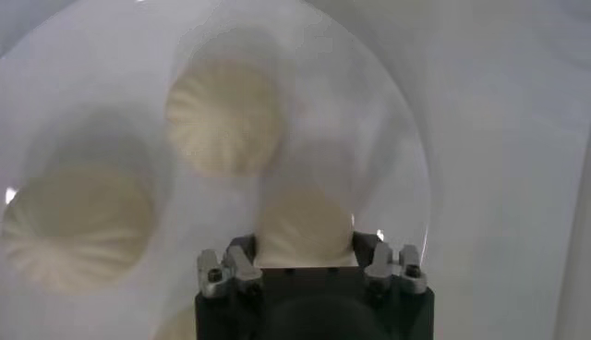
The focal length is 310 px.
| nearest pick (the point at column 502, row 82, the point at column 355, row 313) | The point at column 355, row 313 |
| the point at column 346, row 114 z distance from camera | 9.3 inches |
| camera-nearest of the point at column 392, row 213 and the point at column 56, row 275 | The point at column 56, row 275 |
